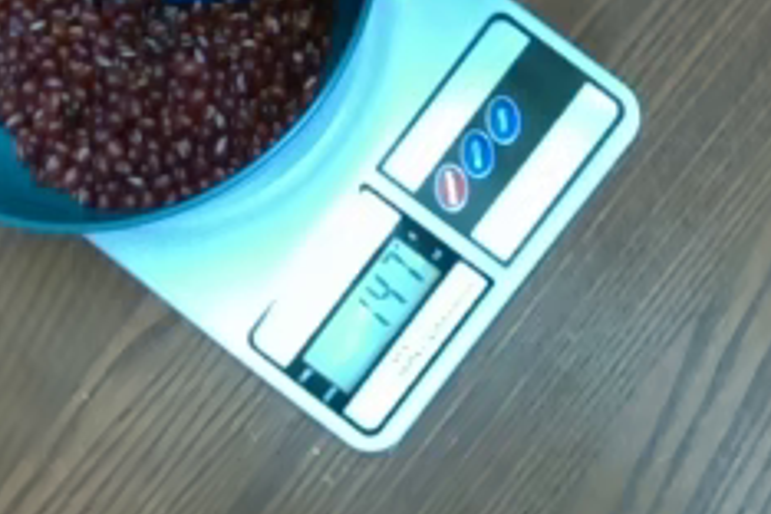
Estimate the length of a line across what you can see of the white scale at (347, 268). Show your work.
Real size ≈ 15.1 cm
Edges: (236, 353), (513, 1)
Size in the image = sqrt((513 - 236)^2 + (353 - 1)^2) = 448 px
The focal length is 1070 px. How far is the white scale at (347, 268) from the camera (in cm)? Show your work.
Distance = focal length * real size / size in the image = 1070 * 15.1 / 448 = 36.1 cm
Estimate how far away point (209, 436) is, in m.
0.386
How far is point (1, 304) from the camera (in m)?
0.401
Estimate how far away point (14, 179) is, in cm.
34.3
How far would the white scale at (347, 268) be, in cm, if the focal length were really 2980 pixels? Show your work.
Distance = focal length * real size / size in the image = 2980 * 15.1 / 448 = 100.4 cm
